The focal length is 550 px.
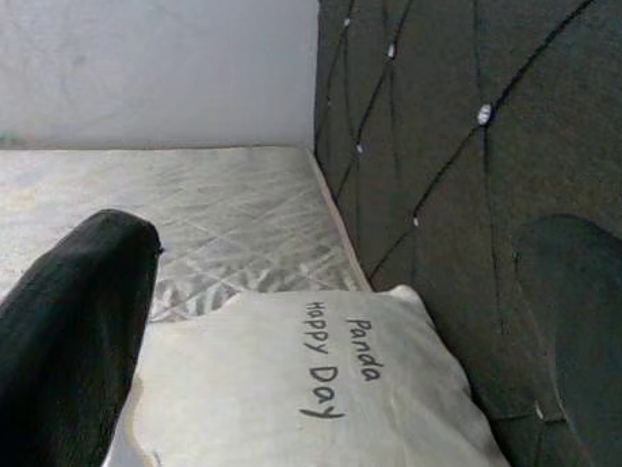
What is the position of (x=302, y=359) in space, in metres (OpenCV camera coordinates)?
(-0.007, 0.103, 0.463)

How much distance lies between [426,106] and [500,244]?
0.199 metres

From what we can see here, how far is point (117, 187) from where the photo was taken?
1.068 m

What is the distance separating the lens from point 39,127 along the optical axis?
121.1cm

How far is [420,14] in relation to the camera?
58.7cm

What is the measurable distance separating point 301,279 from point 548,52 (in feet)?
1.753

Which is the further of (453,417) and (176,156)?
(176,156)

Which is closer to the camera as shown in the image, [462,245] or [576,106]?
[576,106]

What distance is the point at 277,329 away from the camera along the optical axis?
0.508 m

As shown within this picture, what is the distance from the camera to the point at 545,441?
1.309 feet

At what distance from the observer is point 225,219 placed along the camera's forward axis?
3.206ft

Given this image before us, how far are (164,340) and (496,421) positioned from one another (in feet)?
1.057

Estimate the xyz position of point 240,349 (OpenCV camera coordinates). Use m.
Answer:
(-0.062, 0.102, 0.492)

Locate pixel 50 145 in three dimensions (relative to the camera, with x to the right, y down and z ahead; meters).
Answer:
(-0.594, -0.201, 1.232)

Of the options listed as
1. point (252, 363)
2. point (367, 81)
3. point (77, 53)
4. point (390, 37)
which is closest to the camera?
point (252, 363)

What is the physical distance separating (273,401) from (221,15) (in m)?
0.931

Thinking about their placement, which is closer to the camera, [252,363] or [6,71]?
[252,363]

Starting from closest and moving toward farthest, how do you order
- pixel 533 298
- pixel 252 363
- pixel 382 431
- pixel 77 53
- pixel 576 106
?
pixel 533 298 → pixel 576 106 → pixel 382 431 → pixel 252 363 → pixel 77 53

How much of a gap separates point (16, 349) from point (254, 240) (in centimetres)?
86.8

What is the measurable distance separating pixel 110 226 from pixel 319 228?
88.1cm

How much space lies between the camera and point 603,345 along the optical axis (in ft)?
0.263

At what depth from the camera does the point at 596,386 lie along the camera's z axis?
0.083 metres

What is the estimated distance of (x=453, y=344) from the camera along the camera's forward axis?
0.544 meters
